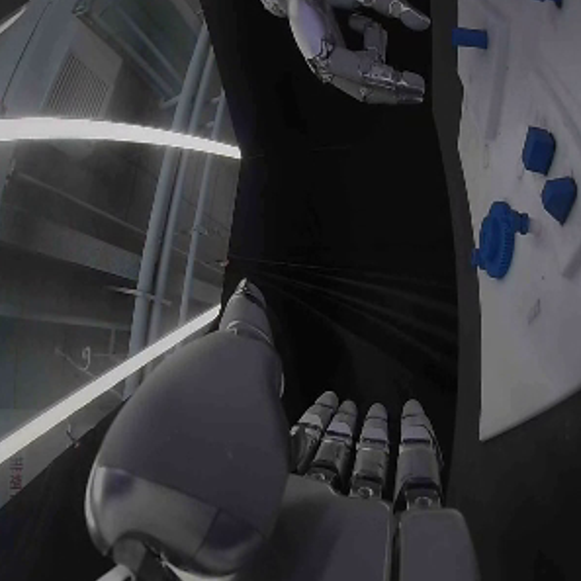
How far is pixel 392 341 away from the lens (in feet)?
3.449

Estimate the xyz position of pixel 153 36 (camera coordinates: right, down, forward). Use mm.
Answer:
(-1284, -2115, 1999)

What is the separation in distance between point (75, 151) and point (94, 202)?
15.78 inches

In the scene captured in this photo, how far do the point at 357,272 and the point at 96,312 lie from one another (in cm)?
215.5

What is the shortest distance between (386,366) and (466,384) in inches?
30.89

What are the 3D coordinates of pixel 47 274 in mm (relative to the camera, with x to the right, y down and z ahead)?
(-1900, -142, 1523)

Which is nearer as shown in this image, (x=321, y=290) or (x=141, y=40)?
(x=321, y=290)

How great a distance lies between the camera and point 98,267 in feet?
6.058

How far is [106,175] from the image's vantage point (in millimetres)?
1910

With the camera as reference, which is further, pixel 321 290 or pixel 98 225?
pixel 98 225

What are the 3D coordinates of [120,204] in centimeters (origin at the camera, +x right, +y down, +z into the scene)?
(-153.1, -66.6, 205.1)

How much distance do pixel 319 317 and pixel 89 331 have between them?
207.4 centimetres

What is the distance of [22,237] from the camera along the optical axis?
1.258 m

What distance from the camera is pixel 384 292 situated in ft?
3.813

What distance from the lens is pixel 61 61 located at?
1.347 metres

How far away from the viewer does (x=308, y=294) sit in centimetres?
132.7

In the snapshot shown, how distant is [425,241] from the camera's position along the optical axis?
1114 mm

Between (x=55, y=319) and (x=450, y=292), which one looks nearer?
(x=450, y=292)

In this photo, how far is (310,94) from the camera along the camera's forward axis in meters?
1.283

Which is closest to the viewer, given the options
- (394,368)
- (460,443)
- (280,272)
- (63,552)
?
(460,443)

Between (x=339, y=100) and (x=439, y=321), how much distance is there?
3.175ft

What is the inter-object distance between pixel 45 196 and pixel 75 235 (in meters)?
0.362

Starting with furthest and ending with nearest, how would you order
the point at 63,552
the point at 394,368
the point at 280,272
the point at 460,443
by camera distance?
the point at 280,272 > the point at 394,368 > the point at 63,552 > the point at 460,443
